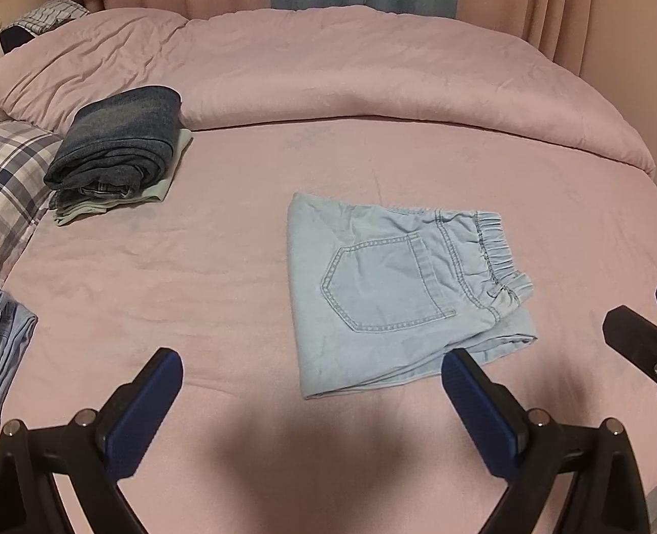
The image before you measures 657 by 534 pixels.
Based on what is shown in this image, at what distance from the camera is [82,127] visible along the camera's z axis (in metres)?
0.342

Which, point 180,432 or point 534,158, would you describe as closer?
point 180,432

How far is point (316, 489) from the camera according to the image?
19.4 cm

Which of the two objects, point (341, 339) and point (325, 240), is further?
point (325, 240)

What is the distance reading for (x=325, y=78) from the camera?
471 mm

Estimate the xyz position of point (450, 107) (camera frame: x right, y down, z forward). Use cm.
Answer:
(22.1, -28.4, 48.2)

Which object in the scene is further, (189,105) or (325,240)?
(189,105)

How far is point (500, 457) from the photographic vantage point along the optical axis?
0.063 metres

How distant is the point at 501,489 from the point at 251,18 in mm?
1246

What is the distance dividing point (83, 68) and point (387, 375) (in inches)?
35.47

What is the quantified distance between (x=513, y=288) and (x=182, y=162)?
49.5 centimetres

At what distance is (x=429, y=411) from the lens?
231 millimetres

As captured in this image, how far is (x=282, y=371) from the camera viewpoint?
25.5 cm

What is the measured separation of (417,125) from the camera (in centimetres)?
50.5

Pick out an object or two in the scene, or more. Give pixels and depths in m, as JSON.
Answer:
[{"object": "rolled pink duvet", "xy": [366, 78], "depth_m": 0.472}, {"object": "pink bed sheet", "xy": [213, 261], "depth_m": 0.326}]

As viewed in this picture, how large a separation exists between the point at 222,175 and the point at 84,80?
53.5 centimetres

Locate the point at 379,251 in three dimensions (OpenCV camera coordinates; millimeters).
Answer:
(51, -16, 307)

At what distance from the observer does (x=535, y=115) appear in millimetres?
475
